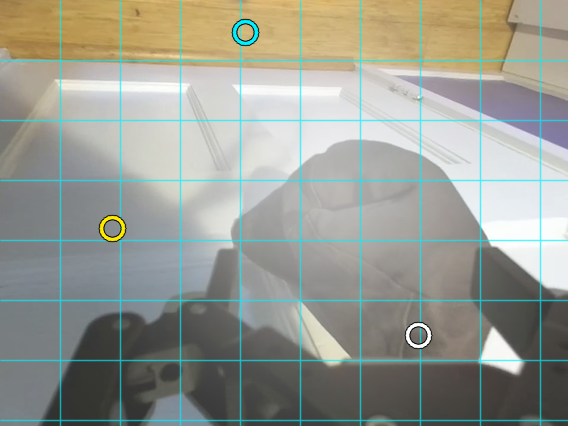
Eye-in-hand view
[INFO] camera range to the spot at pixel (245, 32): 1156 millimeters
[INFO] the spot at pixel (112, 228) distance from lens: 421 millimeters
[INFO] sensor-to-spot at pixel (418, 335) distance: 240 millimeters
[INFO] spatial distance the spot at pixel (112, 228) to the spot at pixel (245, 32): 890 millimeters
